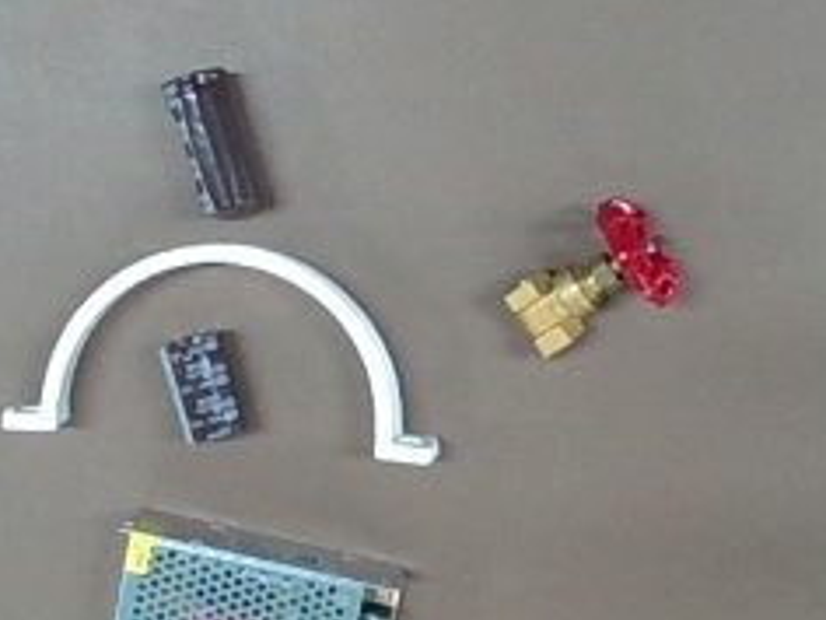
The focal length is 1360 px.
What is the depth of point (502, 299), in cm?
62.7
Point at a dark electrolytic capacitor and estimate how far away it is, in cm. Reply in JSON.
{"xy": [204, 99], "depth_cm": 59.4}
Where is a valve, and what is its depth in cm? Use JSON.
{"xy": [554, 299], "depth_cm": 60.3}
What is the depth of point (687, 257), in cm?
62.1
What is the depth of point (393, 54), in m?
0.610
